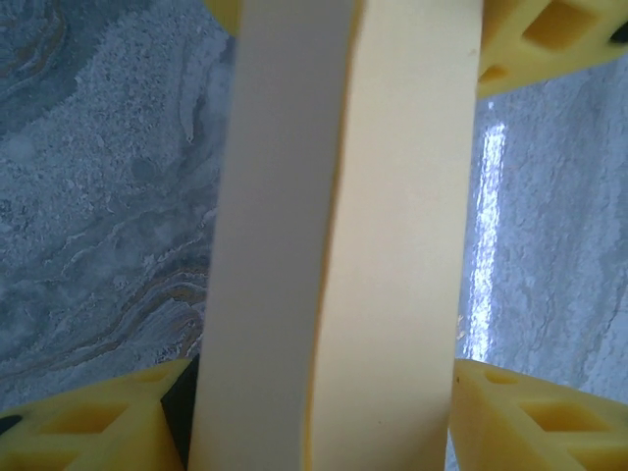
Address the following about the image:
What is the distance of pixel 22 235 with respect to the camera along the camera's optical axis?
0.549 ft

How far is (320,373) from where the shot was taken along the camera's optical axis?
0.060 m

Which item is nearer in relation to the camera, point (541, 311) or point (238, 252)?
point (238, 252)

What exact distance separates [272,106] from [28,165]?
15.9cm

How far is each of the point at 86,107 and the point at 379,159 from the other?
0.532 feet

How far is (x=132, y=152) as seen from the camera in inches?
6.73

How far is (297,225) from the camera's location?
62mm

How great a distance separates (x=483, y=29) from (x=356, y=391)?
0.072 meters

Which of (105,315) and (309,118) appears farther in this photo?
(105,315)

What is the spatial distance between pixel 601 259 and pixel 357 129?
17.6 cm

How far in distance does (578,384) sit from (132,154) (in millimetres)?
230

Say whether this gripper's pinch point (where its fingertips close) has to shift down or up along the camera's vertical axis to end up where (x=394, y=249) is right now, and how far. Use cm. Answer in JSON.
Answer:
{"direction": "up", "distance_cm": 3.3}

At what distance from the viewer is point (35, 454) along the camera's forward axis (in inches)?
2.27

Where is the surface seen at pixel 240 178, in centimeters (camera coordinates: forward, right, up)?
(6.5, -1.3, 1.0)

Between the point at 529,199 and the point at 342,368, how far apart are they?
15.6cm

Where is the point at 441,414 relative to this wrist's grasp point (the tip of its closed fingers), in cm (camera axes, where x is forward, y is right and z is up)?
(-2.2, 2.1, 0.2)

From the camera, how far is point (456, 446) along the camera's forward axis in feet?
0.280

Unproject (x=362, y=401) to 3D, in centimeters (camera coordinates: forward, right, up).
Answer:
(6.4, 0.7, -2.8)

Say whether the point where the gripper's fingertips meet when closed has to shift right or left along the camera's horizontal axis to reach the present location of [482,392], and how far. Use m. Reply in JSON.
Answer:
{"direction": "right", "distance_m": 0.029}

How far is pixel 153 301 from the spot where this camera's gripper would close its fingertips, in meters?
0.106

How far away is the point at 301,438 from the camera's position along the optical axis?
0.060 metres

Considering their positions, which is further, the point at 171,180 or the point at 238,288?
the point at 171,180

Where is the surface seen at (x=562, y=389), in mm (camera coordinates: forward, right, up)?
(72, 46, -29)

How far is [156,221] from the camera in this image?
17.0 cm

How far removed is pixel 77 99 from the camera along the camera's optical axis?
6.71 inches
